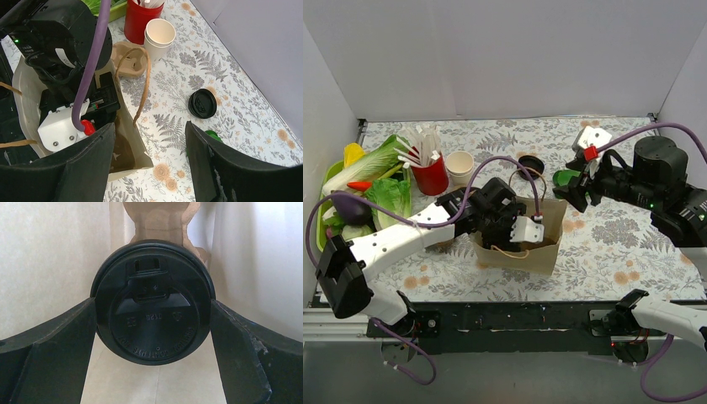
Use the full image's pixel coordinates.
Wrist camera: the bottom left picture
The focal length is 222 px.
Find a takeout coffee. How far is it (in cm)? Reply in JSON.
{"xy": [152, 282], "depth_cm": 13.9}
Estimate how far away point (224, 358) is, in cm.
11.6
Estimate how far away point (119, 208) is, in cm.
25.7
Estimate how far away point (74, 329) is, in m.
0.105
